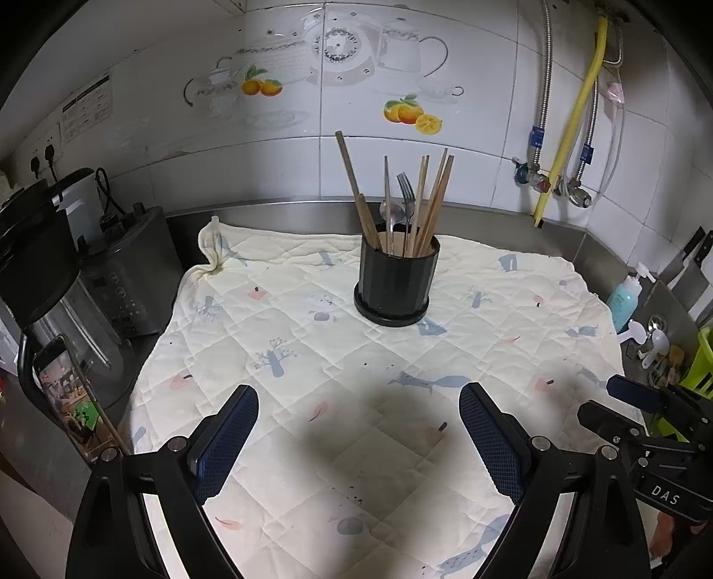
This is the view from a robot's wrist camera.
1. Let me know the depth of the quilted cloth at column 312, row 356. (Unit: centimeters) Roughly is fine. Digits only.
34
2. Quick one: depth of point column 361, row 410? (Unit: centimeters) Roughly is fine. Digits only.
29
3. I want to know how far the black holder at column 396, row 280 is from the quilted cloth at column 312, row 356. (Unit: centimeters) Roughly is fine. Digits only.
14
4. Give the 3D distance separating point column 131, row 368 and point column 552, row 457. (Unit: centimeters) Roughly is fine. Digits only.
46
5. Would you say point column 552, row 457 or the black holder at column 396, row 280 is farther from the camera?
black holder at column 396, row 280
6. If I'm looking through this camera, how far away is point column 219, row 332? (Unit: centimeters) Roughly is fine. Digits only.
35
